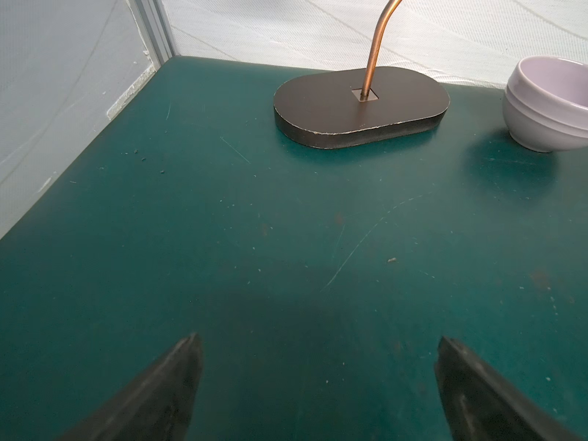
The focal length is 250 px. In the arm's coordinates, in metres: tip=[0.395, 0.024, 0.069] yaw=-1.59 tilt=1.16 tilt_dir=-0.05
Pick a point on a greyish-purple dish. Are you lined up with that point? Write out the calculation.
Greyish-purple dish: pixel (571, 104)
Going straight down, the gripper lands at: (313, 377)
Error right in the image ≈ 0.224 m
Error up in the image ≈ 0.183 m
Image right, in the arm's axes = (cos(yaw), sin(yaw)) = (cos(-1.59), sin(-1.59)) = (-0.019, -1.000)
Image up, in the arm's axes = (-sin(yaw), cos(yaw)) = (1.000, -0.019)
Move = error right × image right + error up × image up = 0.224 × (-0.019, -1.000) + 0.183 × (1.000, -0.019) = (0.179, -0.227) m
Goal = tip + move = (0.395, 0.024) + (0.179, -0.227) = (0.574, -0.203) m
Distance to move = √(0.179² + (-0.227)²) = 0.289 m
Lined up (within 0.02 m)? 0.289 ≥ 0.02, so no
